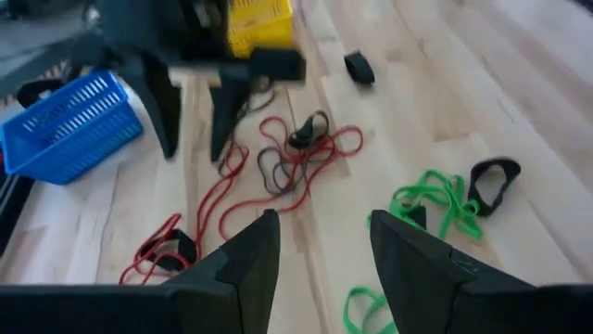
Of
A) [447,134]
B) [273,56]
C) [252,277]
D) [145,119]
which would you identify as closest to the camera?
[252,277]

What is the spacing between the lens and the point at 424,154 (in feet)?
0.955

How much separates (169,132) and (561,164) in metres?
0.341

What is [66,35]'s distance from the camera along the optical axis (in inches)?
106.39

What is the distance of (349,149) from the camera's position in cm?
31.4

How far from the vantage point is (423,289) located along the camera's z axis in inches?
2.74

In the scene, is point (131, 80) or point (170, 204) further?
point (170, 204)

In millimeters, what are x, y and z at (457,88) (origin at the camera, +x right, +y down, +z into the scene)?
(173, -89, 326)

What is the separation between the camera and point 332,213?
10.96 inches

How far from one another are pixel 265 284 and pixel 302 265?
18.5 cm

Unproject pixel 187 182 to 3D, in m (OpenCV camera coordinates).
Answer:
(-0.126, 0.014, 0.338)

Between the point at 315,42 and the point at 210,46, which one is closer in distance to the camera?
the point at 210,46

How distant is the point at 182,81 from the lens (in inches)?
17.74

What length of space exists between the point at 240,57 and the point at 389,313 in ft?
0.731

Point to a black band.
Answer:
[491, 181]

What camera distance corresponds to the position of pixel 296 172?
0.312 metres

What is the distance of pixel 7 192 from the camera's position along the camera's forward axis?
373 millimetres

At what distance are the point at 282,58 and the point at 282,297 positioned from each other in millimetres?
187
